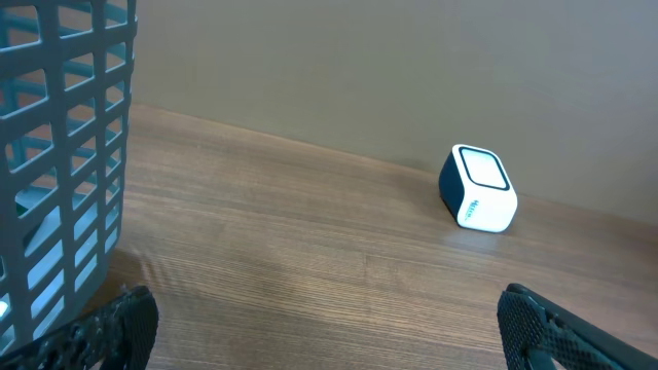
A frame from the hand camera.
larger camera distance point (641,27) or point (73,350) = point (641,27)
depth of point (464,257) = 43.3 centimetres
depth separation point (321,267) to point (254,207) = 6.2 centimetres
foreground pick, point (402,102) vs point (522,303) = point (522,303)
